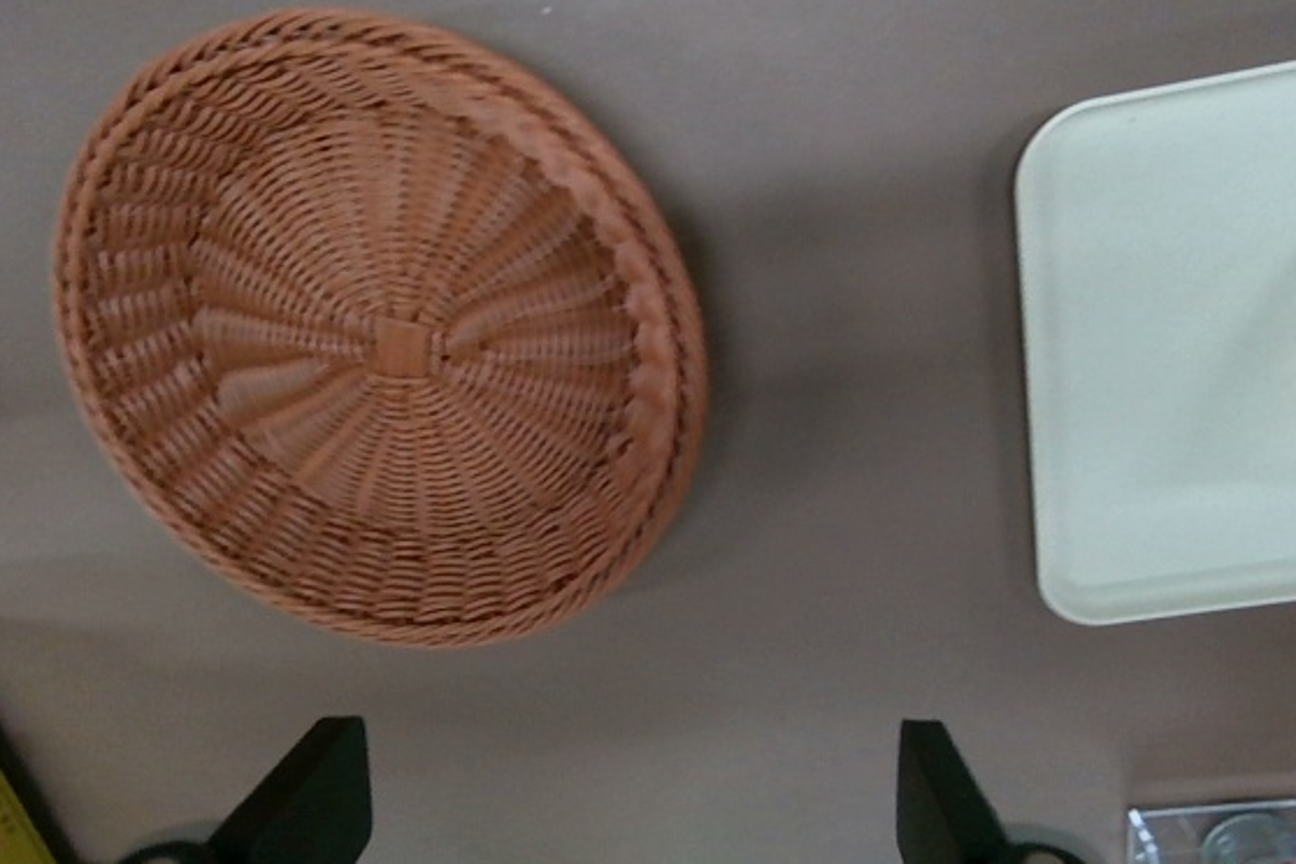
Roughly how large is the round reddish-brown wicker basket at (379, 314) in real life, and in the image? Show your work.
Physical size ≈ 28.6 cm
Opposite edges: (134, 81), (625, 572)
Size in the image = √((625 - 134)² + (572 - 81)²) = 694 px
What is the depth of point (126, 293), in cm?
40.8
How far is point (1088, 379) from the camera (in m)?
0.43
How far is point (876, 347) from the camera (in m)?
0.43
